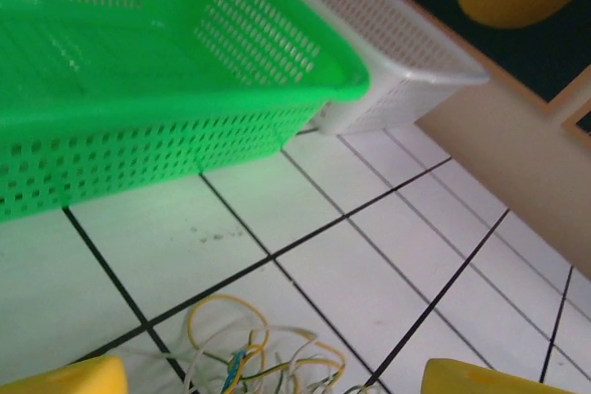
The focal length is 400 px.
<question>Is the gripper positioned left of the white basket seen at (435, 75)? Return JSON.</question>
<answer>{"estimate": true}</answer>
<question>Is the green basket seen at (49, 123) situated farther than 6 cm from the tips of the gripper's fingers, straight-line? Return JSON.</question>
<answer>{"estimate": true}</answer>
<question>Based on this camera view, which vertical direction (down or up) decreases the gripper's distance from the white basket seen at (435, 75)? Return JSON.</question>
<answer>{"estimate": "up"}</answer>
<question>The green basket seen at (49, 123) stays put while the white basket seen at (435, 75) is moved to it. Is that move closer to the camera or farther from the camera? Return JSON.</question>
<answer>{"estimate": "closer"}</answer>
